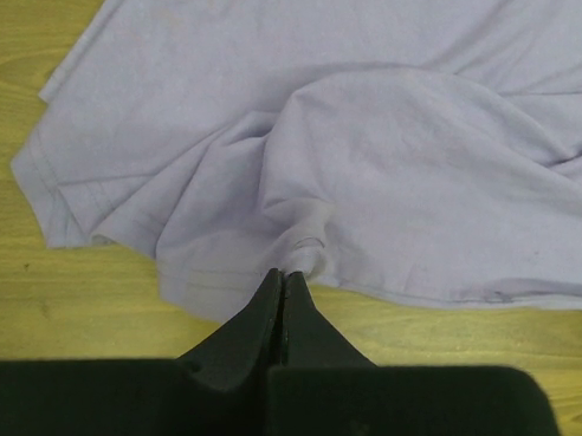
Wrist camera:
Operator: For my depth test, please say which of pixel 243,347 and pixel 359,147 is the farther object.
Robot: Pixel 359,147.
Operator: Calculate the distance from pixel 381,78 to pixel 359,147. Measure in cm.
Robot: ~4.2 cm.
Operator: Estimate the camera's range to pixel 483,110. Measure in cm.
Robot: ~28.7 cm.
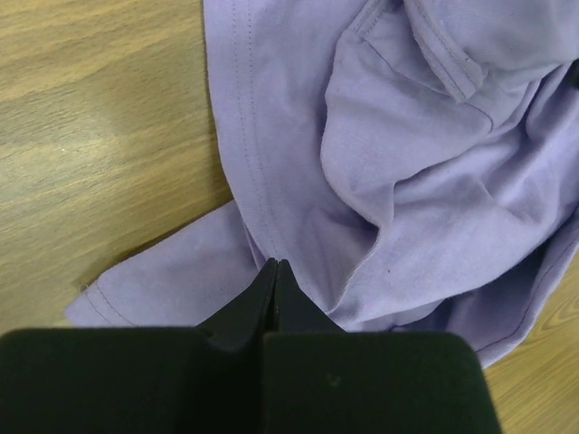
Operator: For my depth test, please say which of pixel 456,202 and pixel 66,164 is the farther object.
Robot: Pixel 456,202.
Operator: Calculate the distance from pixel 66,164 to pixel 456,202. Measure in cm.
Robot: ~18.8 cm.
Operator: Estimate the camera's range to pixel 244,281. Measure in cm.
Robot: ~16.5 cm.
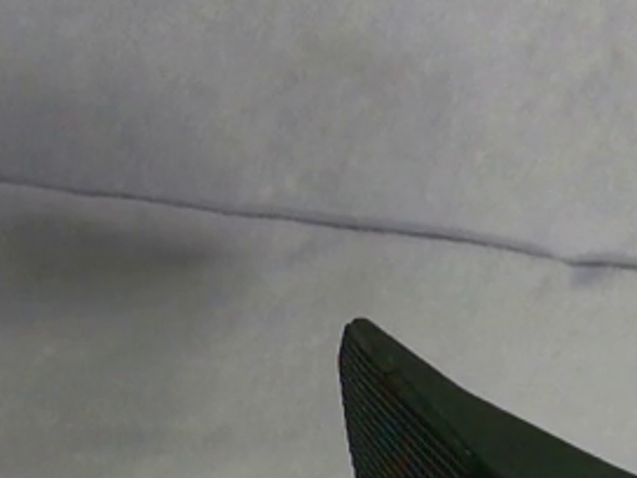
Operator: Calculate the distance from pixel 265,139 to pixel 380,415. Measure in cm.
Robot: ~6.4 cm.
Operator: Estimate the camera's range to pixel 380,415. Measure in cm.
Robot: ~12.6 cm.
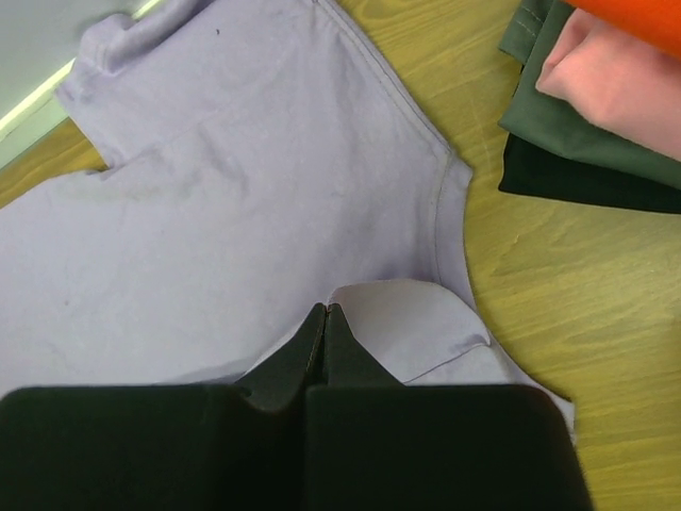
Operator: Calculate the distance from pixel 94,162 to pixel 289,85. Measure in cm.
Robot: ~20.3 cm.
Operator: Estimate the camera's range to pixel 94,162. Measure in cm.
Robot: ~36.5 cm.
